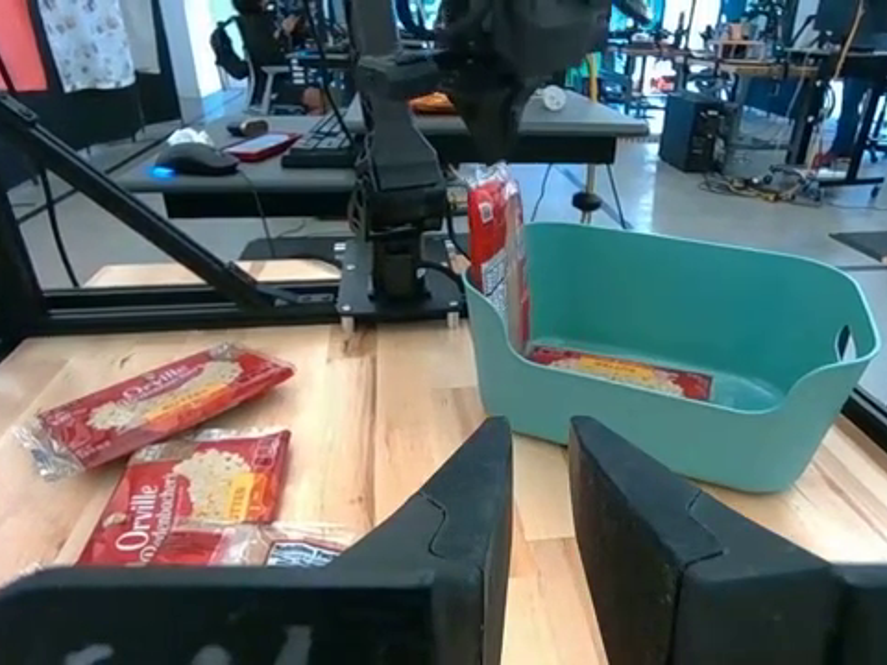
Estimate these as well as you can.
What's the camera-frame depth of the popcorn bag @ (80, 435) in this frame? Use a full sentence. The popcorn bag @ (80, 435) is at a depth of 415 millimetres.
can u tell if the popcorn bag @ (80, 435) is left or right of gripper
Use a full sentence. To grasp the popcorn bag @ (80, 435), the jaws have to slide left.
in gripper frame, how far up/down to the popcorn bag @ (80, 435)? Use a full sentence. For the arm to point straight at the popcorn bag @ (80, 435), its up/down shift in gripper coordinates is 155 millimetres down.
